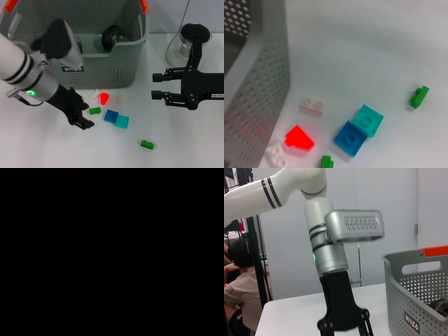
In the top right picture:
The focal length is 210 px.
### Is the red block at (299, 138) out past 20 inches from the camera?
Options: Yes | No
No

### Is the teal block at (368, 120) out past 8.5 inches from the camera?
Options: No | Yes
Yes

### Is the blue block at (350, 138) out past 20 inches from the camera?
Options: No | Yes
No

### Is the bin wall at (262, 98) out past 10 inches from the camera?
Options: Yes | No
No

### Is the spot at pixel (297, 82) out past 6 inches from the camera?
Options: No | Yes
Yes

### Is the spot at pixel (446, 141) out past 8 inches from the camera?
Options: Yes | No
Yes

